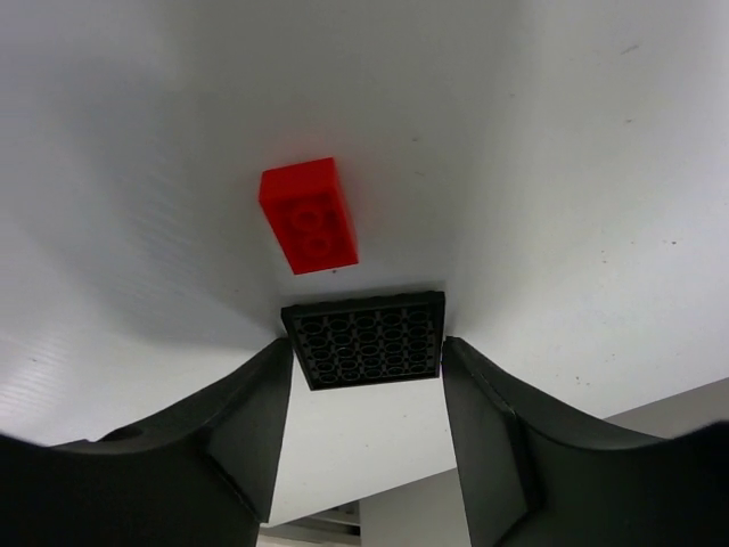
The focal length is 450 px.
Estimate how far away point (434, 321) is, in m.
0.14
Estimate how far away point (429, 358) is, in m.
0.15
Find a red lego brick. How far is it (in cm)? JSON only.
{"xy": [306, 213], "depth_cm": 9.3}
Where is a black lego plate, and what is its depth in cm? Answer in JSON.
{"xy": [365, 339], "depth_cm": 13.9}
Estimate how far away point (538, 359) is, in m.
0.17
